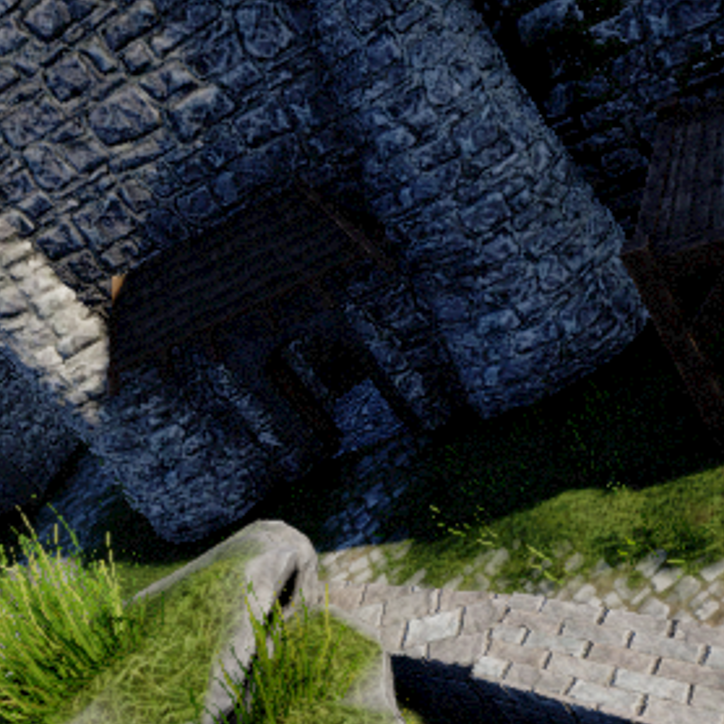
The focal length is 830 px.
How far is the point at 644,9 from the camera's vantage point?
1229cm

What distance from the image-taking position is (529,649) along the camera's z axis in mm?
4068

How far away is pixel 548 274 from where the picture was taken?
12731mm

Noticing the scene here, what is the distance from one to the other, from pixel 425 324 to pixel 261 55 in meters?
5.19

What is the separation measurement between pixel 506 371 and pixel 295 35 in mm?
6138

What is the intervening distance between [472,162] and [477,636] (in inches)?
349

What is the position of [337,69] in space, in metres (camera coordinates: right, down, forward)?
(-0.30, -4.32, 12.23)

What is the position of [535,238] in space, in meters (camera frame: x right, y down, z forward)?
(2.71, -1.91, 12.54)

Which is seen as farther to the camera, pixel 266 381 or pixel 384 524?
pixel 266 381

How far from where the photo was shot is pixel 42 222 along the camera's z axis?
50.2 feet

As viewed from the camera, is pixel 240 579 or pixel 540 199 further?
pixel 540 199

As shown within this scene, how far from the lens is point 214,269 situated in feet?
47.4

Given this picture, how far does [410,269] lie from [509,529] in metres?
4.69

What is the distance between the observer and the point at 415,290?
14366 millimetres

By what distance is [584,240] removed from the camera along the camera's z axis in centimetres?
1286

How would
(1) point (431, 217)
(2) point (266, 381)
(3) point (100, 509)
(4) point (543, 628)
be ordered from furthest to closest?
(3) point (100, 509) > (2) point (266, 381) > (1) point (431, 217) > (4) point (543, 628)

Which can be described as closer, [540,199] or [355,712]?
[355,712]

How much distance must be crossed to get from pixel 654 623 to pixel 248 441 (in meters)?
14.1

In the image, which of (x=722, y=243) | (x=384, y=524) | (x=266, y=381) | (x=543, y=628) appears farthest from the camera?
(x=266, y=381)

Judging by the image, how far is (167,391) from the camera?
55.4 feet

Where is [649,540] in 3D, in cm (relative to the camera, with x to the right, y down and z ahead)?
(369, 225, 1030)

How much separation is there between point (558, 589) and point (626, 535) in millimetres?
1132

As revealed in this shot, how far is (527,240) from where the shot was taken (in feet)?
41.0
